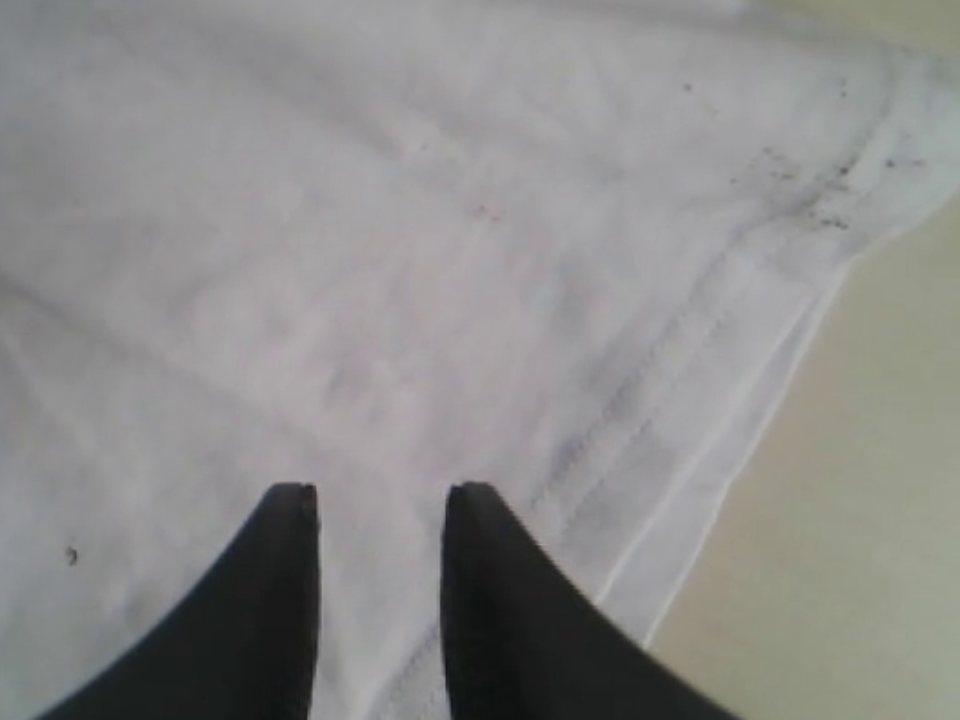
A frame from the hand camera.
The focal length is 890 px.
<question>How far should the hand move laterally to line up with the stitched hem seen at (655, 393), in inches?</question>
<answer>2.3 inches to the right</answer>
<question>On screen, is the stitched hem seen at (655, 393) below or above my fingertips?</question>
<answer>above</answer>
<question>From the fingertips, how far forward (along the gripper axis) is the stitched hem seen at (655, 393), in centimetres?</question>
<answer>approximately 6.2 centimetres</answer>
